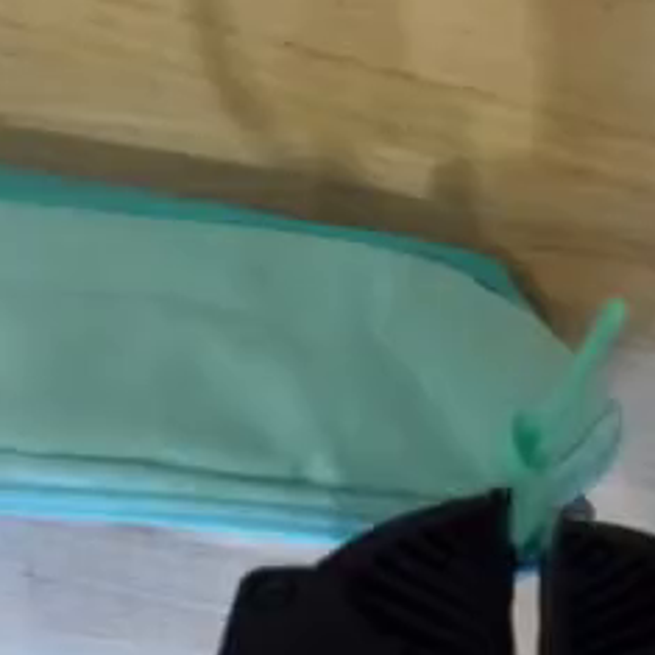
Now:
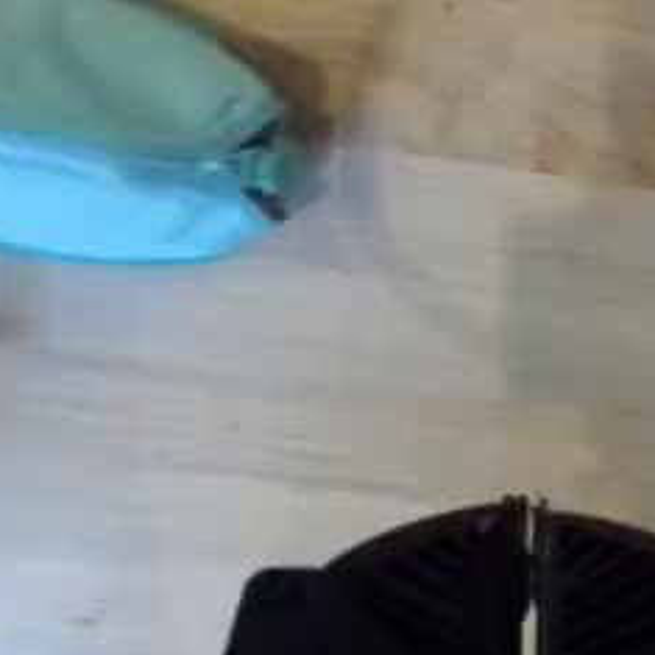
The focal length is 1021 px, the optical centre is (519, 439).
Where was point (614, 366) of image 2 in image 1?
out of view
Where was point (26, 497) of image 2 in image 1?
out of view
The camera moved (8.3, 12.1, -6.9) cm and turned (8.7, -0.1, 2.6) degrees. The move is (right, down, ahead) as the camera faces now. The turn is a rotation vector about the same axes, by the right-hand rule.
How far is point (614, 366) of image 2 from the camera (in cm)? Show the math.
Same point in image 1: out of view, so can't triangulate
Depth by eye ≈ 39.7 cm
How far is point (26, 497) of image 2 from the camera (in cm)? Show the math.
Same point in image 1: out of view, so can't triangulate
Depth by eye ≈ 41.0 cm
